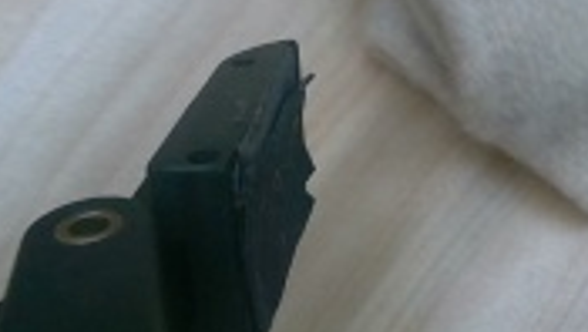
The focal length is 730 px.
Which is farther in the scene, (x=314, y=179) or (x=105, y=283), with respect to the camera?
(x=314, y=179)

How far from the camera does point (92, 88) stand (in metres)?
0.163

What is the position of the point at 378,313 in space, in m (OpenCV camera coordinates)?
(0.018, 0.031, 0.156)

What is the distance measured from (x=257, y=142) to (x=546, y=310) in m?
0.099

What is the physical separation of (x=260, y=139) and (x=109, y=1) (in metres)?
0.094

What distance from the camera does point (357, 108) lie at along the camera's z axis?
16.4 centimetres

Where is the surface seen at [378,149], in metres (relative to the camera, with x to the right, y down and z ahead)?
(0.019, -0.004, 0.162)

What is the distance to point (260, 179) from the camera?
0.281 ft

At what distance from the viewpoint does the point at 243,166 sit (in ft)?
0.268

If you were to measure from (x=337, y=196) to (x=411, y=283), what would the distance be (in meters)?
0.025

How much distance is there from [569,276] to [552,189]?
2.0 cm

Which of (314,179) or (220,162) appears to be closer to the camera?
(220,162)

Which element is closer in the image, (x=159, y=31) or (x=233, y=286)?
(x=233, y=286)

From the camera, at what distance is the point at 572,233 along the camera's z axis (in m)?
0.160

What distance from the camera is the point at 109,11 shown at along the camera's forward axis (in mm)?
166

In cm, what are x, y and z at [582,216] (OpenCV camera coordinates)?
(6.6, 1.2, 16.1)

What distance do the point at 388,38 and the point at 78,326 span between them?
105 millimetres

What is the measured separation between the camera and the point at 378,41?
158 mm

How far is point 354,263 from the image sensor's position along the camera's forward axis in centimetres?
15.8

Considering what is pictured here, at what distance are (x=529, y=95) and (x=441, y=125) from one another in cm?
2.7

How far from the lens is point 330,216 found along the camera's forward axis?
15.9cm
